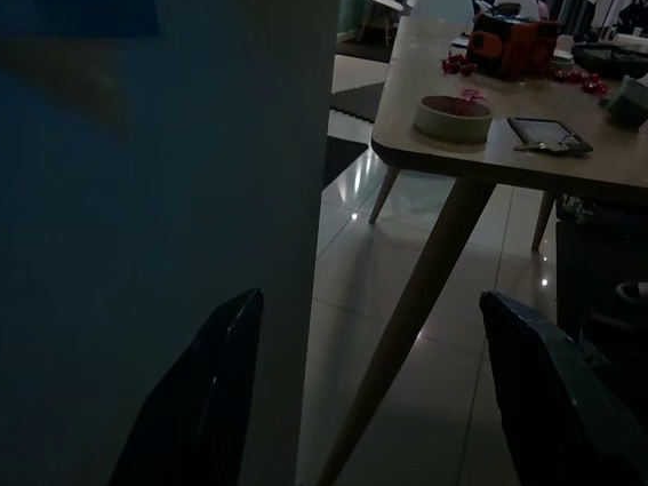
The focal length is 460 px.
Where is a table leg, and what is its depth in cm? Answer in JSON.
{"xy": [468, 199], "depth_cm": 55.0}
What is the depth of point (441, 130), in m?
0.494
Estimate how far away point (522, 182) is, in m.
0.474
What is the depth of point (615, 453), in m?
0.062
